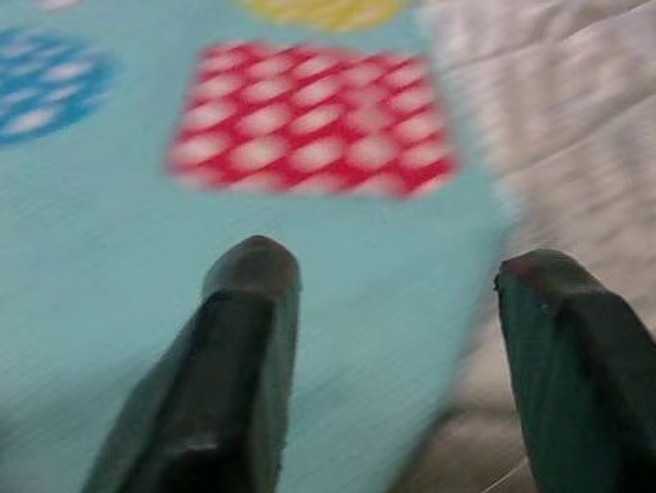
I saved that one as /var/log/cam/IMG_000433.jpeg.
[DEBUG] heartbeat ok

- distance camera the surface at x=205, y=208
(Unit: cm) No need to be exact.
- 23 centimetres
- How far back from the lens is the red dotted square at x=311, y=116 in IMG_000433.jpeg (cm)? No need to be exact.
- 30 centimetres
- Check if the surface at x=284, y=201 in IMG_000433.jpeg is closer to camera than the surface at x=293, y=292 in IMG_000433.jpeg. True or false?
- false
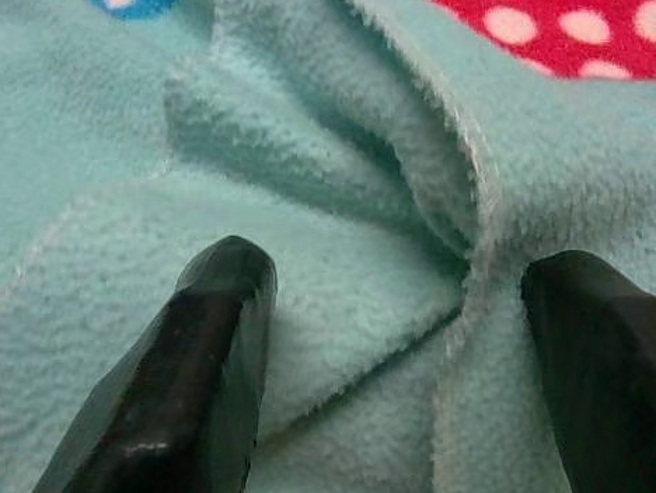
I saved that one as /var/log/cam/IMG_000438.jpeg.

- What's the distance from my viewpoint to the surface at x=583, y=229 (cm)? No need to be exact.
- 10 centimetres
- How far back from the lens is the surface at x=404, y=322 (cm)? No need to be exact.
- 10 centimetres
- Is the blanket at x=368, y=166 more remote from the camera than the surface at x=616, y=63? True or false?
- false
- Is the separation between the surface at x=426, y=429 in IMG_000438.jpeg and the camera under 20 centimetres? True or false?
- true
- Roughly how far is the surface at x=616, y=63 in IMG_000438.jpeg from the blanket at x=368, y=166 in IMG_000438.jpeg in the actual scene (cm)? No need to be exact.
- 11 centimetres
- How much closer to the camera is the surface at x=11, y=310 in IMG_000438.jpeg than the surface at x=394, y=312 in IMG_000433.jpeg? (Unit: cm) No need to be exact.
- 8 centimetres
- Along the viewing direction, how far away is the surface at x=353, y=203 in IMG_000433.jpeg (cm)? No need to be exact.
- 24 centimetres
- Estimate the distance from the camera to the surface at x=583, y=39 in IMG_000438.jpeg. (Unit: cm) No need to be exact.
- 18 centimetres
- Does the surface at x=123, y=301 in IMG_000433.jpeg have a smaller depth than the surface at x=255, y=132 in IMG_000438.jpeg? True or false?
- false
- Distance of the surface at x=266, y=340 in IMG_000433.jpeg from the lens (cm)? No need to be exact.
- 7 centimetres
